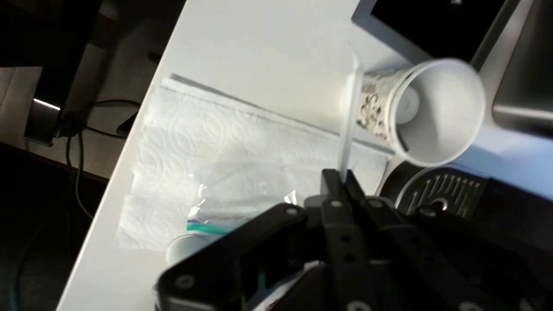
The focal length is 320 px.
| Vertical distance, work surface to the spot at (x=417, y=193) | 0.033 m |
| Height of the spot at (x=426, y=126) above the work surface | 0.058 m |
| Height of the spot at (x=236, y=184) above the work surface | 0.000 m |
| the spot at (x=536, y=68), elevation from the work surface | 0.039 m |
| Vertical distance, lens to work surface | 0.335 m |
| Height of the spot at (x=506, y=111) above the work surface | 0.023 m |
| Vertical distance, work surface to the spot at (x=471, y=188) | 0.037 m |
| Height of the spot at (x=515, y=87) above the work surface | 0.024 m |
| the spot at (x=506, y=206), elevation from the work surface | 0.040 m |
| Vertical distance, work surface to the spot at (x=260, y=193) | 0.000 m |
